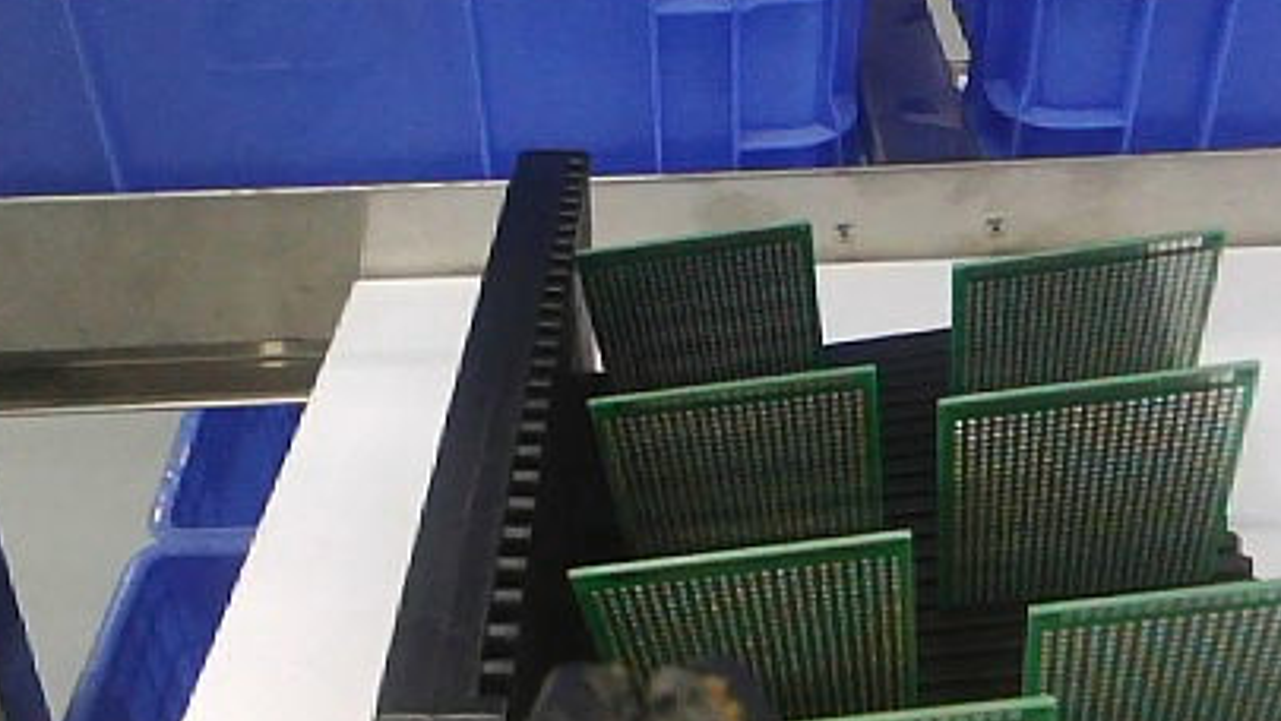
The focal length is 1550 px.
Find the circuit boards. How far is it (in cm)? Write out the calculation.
Position in the image: (1095, 469)
Endpoints: (936, 504), (1235, 472)
Size in pixels = √((1235 − 936)² + (504 − 472)²) = 301 px
Physical size ≈ 6.3 cm
Depth = focal length × physical size / size in pixels = 1550 × 6.3 / 301 = 32.4 cm
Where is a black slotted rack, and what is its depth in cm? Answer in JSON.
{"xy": [495, 488], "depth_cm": 28.3}
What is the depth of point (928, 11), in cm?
67.6
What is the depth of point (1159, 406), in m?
0.306
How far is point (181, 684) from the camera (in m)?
0.997
